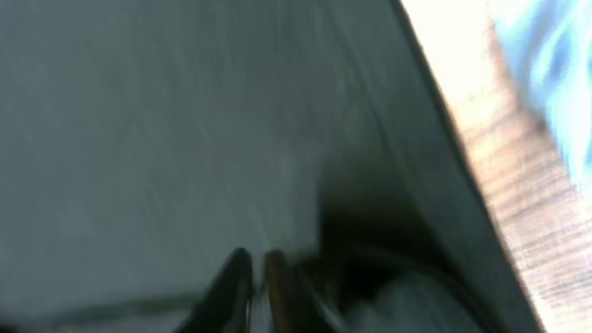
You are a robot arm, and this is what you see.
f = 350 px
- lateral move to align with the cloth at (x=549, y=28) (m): right 0.07
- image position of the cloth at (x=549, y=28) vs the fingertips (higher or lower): higher
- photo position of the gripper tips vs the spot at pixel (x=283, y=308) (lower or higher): higher
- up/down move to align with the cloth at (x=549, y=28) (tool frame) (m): up 0.06
